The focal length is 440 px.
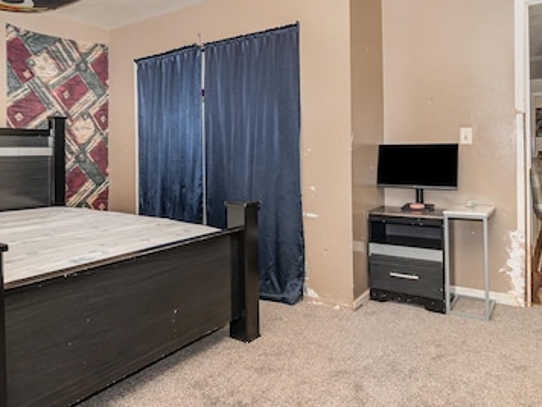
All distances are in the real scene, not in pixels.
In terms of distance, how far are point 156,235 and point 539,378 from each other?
2002 millimetres

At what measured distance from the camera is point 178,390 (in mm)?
2082

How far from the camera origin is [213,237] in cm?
240

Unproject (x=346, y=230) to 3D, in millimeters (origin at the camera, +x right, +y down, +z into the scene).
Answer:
(510, 179, 3159)

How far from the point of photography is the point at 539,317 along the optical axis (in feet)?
10.2

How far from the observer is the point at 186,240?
2.23 m

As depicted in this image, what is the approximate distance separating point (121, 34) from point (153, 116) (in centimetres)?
104

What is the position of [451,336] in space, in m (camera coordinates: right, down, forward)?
(1.05, 0.77, 2.82)

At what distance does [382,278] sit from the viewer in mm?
3378

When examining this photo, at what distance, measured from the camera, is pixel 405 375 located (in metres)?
2.31

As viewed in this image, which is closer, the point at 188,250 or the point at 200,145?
the point at 188,250

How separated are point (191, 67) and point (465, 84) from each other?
2180mm

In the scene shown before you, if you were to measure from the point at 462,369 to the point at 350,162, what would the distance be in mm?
1379

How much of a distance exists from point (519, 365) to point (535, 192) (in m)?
1.74

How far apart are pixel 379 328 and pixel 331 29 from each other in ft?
6.64

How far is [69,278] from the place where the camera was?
1664 mm

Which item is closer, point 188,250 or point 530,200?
point 188,250

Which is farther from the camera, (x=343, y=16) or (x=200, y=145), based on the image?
(x=200, y=145)

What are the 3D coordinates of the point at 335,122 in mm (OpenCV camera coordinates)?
(445, -581, 3115)

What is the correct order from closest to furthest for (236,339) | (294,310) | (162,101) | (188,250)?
1. (188,250)
2. (236,339)
3. (294,310)
4. (162,101)

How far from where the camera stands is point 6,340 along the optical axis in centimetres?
147

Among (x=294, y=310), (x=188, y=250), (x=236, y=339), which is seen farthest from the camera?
(x=294, y=310)

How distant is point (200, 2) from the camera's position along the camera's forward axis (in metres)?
3.63
